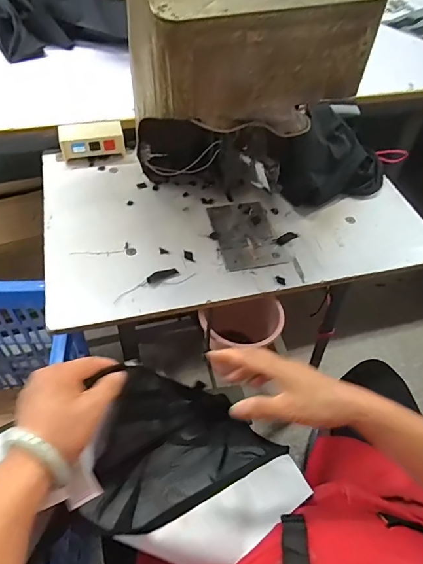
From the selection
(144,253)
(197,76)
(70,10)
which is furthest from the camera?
(70,10)

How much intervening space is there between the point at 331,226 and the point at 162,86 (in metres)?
0.362

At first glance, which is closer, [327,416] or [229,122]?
[327,416]

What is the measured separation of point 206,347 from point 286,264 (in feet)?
1.774

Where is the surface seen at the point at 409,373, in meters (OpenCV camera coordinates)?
(0.632, 0.292, 1.278)

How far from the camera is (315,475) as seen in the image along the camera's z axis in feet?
2.005

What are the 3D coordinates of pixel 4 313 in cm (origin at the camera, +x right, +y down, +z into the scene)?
(-43.3, 6.7, 83.5)

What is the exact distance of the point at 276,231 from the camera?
24.98 inches

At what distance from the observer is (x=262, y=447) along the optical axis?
2.062 ft

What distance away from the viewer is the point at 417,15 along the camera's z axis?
1.075 metres

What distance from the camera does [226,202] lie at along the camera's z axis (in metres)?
0.669

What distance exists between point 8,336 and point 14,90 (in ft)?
1.795

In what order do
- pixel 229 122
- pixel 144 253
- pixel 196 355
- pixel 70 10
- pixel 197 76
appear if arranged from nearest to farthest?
pixel 197 76
pixel 229 122
pixel 144 253
pixel 70 10
pixel 196 355

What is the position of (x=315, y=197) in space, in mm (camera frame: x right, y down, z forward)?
(169, -136, 653)

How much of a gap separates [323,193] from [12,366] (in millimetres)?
852

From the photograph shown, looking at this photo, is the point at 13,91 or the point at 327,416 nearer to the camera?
the point at 327,416

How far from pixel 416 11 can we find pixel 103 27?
2.684 feet

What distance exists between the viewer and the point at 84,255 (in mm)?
585

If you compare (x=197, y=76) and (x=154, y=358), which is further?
(x=154, y=358)

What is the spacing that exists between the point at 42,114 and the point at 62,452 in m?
0.805

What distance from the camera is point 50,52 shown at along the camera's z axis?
0.886 meters

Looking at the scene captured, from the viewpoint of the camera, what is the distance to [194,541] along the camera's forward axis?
1.358ft

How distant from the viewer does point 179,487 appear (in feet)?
1.579
